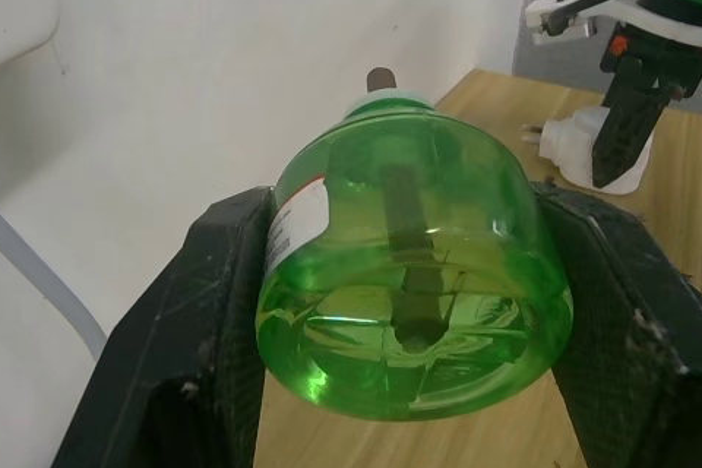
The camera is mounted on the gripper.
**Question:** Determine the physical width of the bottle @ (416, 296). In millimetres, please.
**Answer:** 39 mm

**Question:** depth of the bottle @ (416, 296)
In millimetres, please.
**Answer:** 75 mm

